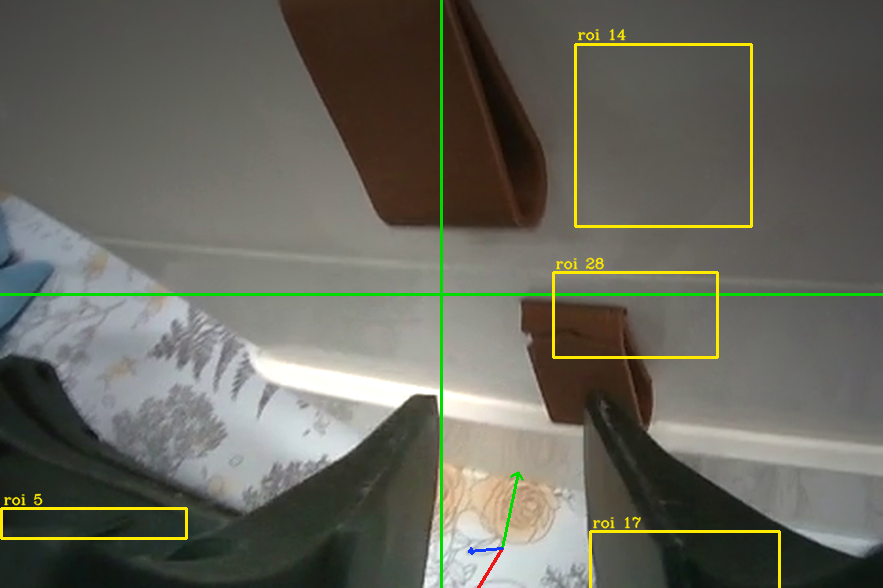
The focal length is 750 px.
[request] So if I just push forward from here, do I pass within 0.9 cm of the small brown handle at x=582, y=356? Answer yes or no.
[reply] no
